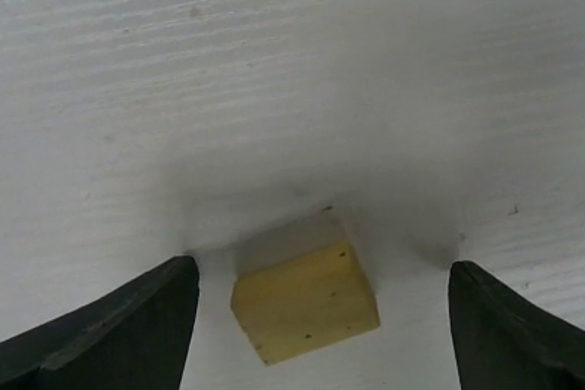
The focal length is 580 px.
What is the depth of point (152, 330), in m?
0.115
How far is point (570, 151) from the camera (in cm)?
13.9
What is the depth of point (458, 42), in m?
0.126
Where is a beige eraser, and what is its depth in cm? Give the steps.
Location: (296, 306)
Edges: (241, 325), (366, 281)
Apparent span = sqrt((366 - 241)**2 + (325 - 281)**2) = 133 px
Actual span ~ 3.3 cm
Distance = focal length * actual span / apparent span = 580 * 3.3 / 133 = 14.4 cm
